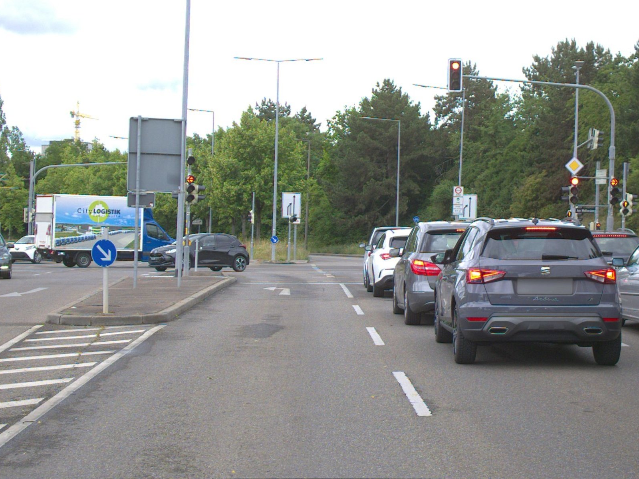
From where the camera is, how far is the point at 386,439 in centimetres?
957

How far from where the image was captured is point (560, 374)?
44.8 ft

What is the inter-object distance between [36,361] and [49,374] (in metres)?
1.27

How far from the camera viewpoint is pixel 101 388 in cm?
1225

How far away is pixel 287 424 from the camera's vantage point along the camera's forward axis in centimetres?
1020

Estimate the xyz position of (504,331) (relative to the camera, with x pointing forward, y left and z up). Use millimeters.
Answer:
(13575, -1832, -910)

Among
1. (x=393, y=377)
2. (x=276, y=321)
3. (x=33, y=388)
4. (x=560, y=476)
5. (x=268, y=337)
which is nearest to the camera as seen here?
(x=560, y=476)

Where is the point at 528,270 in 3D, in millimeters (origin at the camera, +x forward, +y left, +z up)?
(13638, -2087, -311)

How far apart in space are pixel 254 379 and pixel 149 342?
418cm

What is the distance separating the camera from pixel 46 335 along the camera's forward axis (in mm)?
18091

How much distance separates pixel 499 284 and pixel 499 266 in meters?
0.20

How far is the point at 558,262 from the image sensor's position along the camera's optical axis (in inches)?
540

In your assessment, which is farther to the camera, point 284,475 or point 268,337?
point 268,337

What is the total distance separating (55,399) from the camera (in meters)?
11.4

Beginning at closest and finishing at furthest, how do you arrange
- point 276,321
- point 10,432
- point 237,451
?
point 237,451 < point 10,432 < point 276,321

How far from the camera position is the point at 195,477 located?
26.8 feet

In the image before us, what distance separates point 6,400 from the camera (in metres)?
11.3

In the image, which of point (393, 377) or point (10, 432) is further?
point (393, 377)

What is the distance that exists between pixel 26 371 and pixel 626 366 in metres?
6.08

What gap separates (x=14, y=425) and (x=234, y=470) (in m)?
2.30

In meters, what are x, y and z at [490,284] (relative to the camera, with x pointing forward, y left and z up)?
(13.79, -1.72, -0.45)

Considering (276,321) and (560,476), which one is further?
(276,321)

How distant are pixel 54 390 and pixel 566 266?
5148 mm
